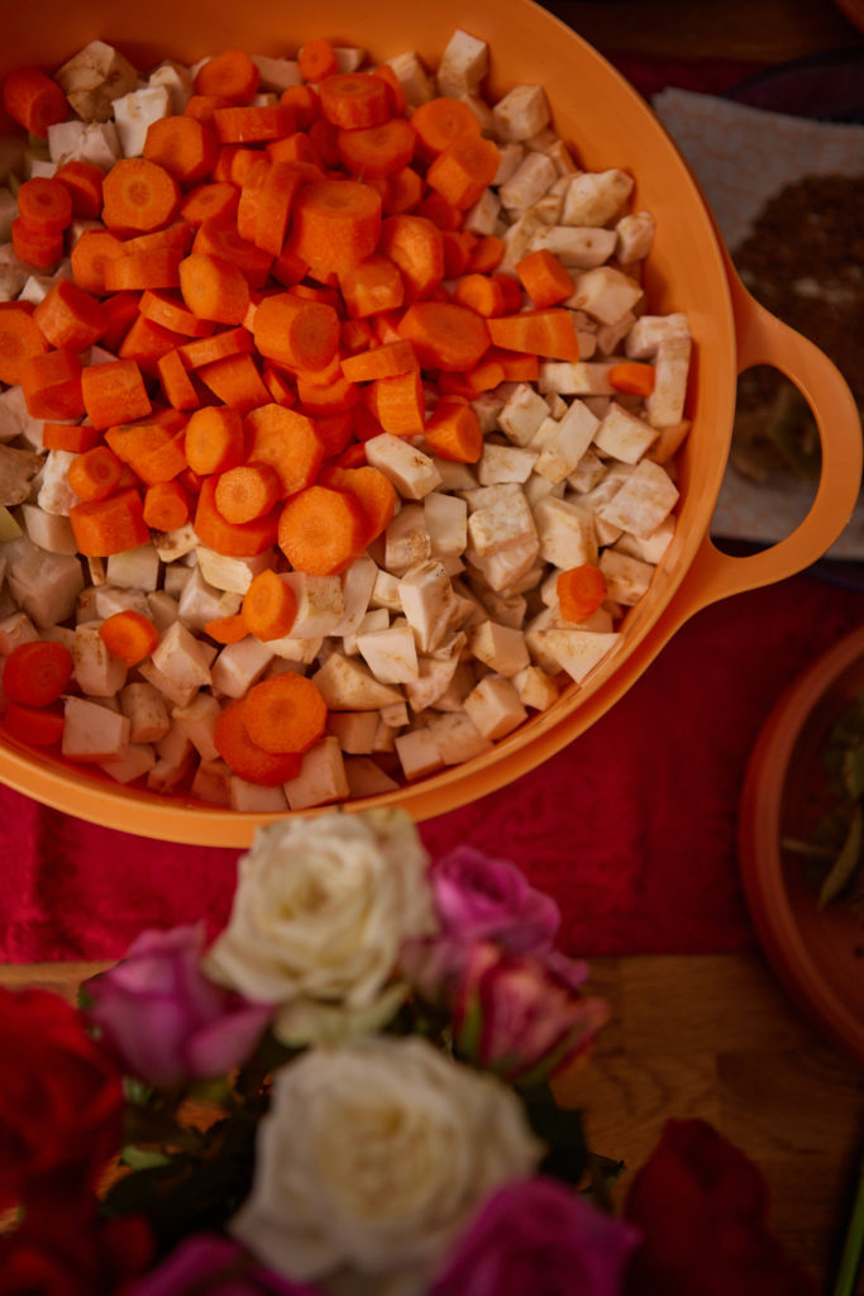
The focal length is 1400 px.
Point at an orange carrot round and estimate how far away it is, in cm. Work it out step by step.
Pixel: (283, 713)
Opposite edges: (242, 720), (325, 706)
Size in the image = sqrt((325 - 242)^2 + (720 - 706)^2) = 84 px
True size: about 2.7 cm
Depth = focal length * true size / size in the image = 1400 * 2.7 / 84 = 45.0 cm
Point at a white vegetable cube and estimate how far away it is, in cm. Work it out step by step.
Pixel: (641, 500)
Opposite edges: (617, 525), (667, 473)
Size in the image = sqrt((667 - 617)^2 + (525 - 473)^2) = 72 px
True size: about 2.4 cm
Depth = focal length * true size / size in the image = 1400 * 2.4 / 72 = 46.7 cm
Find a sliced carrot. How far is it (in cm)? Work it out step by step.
Pixel: (335, 224)
Opposite edges: (304, 260), (370, 186)
Size in the image = sqrt((370 - 304)^2 + (260 - 186)^2) = 99 px
True size: about 3.3 cm
Depth = focal length * true size / size in the image = 1400 * 3.3 / 99 = 46.7 cm
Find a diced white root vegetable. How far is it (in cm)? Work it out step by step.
Pixel: (353, 686)
Opposite edges: (315, 671), (399, 701)
Size in the image = sqrt((399 - 315)^2 + (701 - 671)^2) = 89 px
True size: about 3.0 cm
Depth = focal length * true size / size in the image = 1400 * 3.0 / 89 = 47.2 cm
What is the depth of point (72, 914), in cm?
47.6
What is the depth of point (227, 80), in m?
0.49
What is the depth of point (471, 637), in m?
0.47
